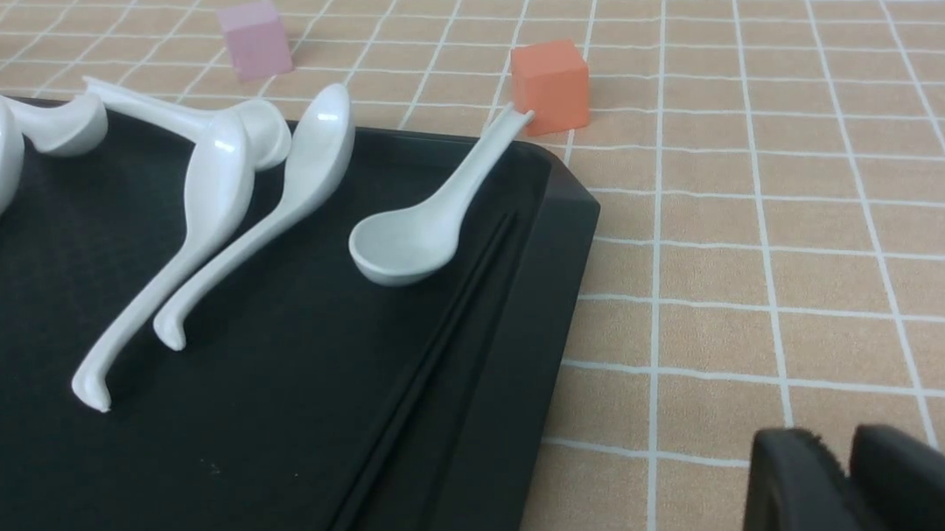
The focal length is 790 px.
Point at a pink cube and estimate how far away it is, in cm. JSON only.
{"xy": [253, 39], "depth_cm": 49.2}
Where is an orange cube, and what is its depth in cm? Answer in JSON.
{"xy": [551, 83], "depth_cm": 41.7}
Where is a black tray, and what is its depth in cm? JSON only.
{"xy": [539, 318], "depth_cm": 29.0}
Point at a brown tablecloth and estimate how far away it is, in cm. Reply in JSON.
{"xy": [810, 257], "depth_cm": 35.1}
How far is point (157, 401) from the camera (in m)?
0.313
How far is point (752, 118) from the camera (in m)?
0.435
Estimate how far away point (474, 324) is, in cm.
33.0
